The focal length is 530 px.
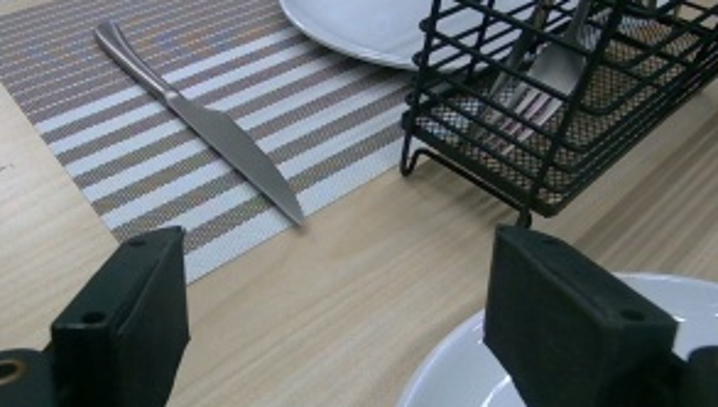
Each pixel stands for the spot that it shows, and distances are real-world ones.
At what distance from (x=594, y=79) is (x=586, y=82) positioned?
18.3cm

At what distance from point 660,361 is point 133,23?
388mm

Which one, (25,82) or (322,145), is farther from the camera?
(25,82)

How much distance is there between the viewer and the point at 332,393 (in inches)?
7.27

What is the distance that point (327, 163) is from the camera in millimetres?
272

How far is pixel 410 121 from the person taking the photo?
0.803ft

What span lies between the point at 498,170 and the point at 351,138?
81 mm

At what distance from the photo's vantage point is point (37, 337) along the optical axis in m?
0.188

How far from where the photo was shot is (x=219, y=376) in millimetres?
185

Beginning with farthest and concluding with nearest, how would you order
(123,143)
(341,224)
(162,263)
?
(123,143) → (341,224) → (162,263)

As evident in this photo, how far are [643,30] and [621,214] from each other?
7.94 inches

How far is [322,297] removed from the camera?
0.701 feet

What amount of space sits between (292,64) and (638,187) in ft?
0.672

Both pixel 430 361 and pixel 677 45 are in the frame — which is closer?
pixel 430 361

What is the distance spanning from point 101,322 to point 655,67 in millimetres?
388

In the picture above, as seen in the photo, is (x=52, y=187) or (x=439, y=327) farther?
(x=52, y=187)

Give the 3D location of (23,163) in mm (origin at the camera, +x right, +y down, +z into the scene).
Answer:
(-173, -21, 257)

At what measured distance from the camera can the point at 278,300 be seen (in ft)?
0.690

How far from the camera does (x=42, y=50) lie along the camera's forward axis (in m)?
0.336

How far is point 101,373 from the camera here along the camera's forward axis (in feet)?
0.212

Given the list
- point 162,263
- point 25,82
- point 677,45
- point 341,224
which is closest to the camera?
point 162,263

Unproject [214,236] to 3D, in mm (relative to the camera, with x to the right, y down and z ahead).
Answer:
(-65, 15, 232)

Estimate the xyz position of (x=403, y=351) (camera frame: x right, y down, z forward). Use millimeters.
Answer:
(16, 56, 200)
